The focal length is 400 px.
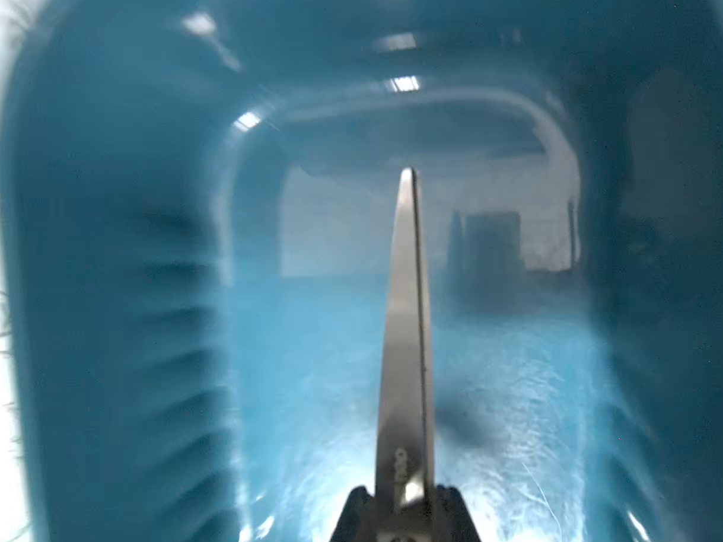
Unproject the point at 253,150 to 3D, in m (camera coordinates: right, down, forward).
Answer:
(-0.038, -0.041, 0.153)

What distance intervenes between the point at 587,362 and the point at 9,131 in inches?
6.50

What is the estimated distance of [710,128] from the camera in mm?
66

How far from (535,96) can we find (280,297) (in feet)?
0.355

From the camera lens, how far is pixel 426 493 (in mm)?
78

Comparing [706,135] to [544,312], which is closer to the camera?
[706,135]

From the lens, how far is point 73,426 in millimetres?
117

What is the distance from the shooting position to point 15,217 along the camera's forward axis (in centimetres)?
10.6

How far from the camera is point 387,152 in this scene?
0.448 feet

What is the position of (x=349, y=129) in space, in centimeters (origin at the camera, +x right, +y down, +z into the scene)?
(-0.3, -4.5, 14.0)

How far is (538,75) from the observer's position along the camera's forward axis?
0.378ft

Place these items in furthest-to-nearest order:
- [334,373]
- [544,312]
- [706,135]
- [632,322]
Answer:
[334,373]
[544,312]
[632,322]
[706,135]

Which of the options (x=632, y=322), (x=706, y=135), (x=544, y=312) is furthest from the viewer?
(x=544, y=312)

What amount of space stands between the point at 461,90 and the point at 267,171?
7.3cm

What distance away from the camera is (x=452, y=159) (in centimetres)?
13.0

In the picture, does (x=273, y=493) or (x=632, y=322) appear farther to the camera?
(x=273, y=493)

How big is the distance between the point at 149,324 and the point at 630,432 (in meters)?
0.151

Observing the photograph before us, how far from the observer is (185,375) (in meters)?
0.150

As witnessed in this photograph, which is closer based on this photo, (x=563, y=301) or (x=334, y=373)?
(x=563, y=301)

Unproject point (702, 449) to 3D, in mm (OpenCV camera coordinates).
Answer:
(71, 35, 74)

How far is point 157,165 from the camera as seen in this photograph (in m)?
0.139

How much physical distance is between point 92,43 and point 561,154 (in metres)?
0.131
